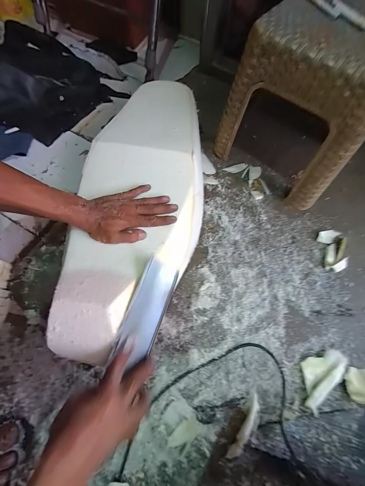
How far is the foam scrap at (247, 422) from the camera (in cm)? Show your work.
Opposite edges: (255, 391), (229, 459)
Physical size ≈ 13.3 cm
Size in pixels = √((255 - 229)² + (459 - 391)²) = 73 px
Focal length ≈ 220 px
Distance = focal length · physical size / size in pixels = 220 · 13.3 / 73 = 40.1 cm
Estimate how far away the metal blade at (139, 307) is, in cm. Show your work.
Opposite edges: (166, 264), (126, 371)
Physical size ≈ 19.0 cm
Size in pixels = √((166 - 126)² + (371 - 264)²) = 114 px
Distance = focal length · physical size / size in pixels = 220 · 19.0 / 114 = 36.7 cm
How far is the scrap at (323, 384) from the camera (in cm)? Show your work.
Opposite edges: (342, 353), (304, 405)
Physical size ≈ 12.9 cm
Size in pixels = √((342 - 304)² + (405 - 353)²) = 64 px
Distance = focal length · physical size / size in pixels = 220 · 12.9 / 64 = 44.3 cm
